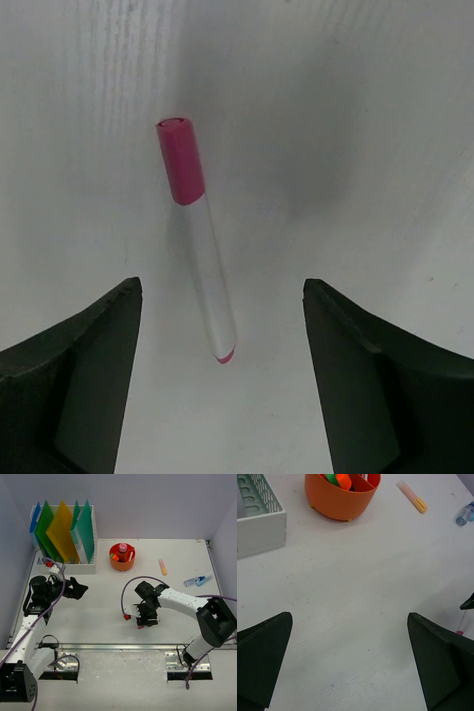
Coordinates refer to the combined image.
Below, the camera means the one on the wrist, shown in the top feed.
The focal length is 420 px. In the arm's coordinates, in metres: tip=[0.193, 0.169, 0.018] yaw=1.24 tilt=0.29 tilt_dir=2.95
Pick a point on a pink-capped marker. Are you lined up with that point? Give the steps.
Pink-capped marker: pixel (200, 252)
Where the gripper would land: (224, 236)
Error right in the picture ~ -0.010 m
Error up in the picture ~ -0.008 m
Picture right, in the arm's axes = (cos(yaw), sin(yaw)) = (cos(1.24), sin(1.24)) = (0.325, 0.946)
Picture up, in the arm's axes = (-sin(yaw), cos(yaw)) = (-0.946, 0.325)
Move = error right * picture right + error up * picture up = -0.010 * (0.325, 0.946) + (-0.008) * (-0.946, 0.325) = (0.004, -0.012) m
Target = tip + move = (0.193, 0.169) + (0.004, -0.012) = (0.197, 0.157) m
Length of the move = sqrt(0.004**2 + (-0.012)**2) = 0.013 m
Lined up (within 0.02 m)? 0.013 < 0.02, so yes
